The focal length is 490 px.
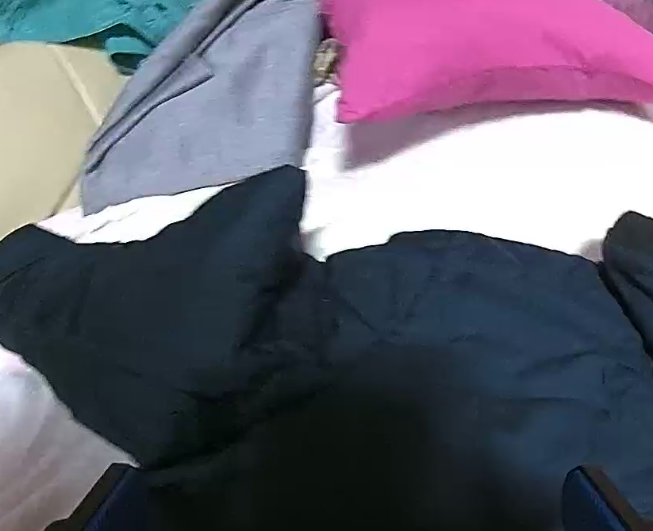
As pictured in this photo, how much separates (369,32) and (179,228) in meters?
0.261

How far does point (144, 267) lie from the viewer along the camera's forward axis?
0.295 m

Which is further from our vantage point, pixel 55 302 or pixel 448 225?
pixel 448 225

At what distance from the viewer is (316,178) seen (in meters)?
0.517

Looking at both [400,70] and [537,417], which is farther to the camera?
[400,70]

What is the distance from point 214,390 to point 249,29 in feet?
1.741

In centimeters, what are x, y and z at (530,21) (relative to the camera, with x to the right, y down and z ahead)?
(18.7, -23.7, 39.4)

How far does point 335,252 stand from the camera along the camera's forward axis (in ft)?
1.192

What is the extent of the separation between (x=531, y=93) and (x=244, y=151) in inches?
12.06

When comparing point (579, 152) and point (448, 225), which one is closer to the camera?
point (448, 225)

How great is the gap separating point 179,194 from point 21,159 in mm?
210

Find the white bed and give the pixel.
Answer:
(511, 163)

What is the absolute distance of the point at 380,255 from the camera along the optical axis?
1.035ft

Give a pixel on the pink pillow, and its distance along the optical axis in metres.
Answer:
(479, 36), 0.396 metres

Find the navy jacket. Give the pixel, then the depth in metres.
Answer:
(432, 338), 0.262 metres

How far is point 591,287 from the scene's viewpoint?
0.889 ft

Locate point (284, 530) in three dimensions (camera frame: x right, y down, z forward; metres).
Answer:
(-0.019, 0.110, 0.183)

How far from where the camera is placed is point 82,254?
1.277ft

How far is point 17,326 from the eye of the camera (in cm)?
31.4

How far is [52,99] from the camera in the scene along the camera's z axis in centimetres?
51.9
